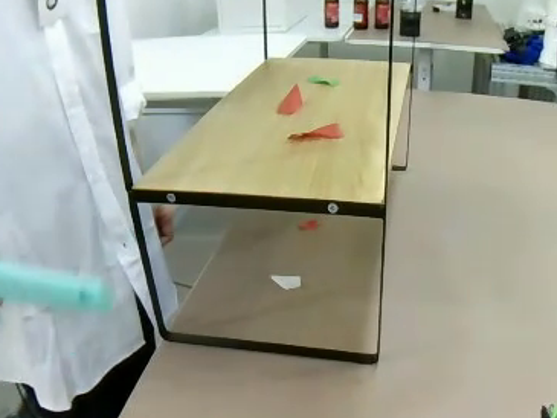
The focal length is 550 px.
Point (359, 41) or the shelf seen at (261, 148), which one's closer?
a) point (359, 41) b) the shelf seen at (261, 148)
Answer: b
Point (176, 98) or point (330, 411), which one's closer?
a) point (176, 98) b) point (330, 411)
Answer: b
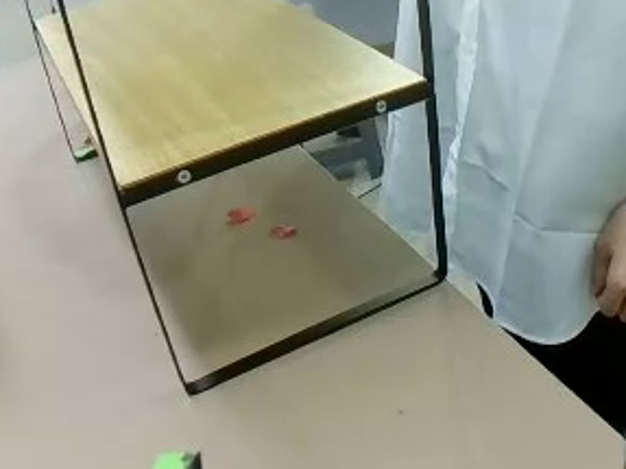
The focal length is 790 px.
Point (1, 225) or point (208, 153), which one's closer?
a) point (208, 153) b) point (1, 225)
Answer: a
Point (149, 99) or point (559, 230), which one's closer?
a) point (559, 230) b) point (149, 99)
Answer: b
